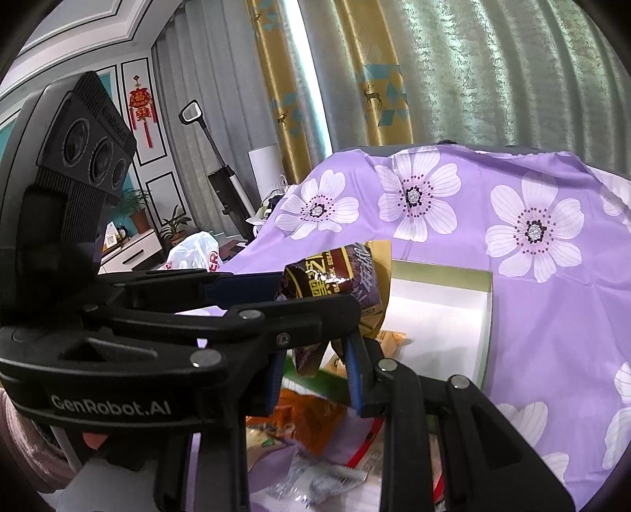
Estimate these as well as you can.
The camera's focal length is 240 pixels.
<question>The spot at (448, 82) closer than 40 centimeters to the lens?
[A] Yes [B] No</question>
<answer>B</answer>
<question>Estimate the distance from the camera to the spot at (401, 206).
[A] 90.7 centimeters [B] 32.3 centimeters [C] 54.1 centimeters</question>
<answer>C</answer>
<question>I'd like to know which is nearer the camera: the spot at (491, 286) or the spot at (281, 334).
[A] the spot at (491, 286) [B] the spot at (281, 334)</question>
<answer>B</answer>
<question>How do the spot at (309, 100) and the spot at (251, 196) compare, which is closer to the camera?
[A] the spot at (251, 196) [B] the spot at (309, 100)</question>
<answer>B</answer>
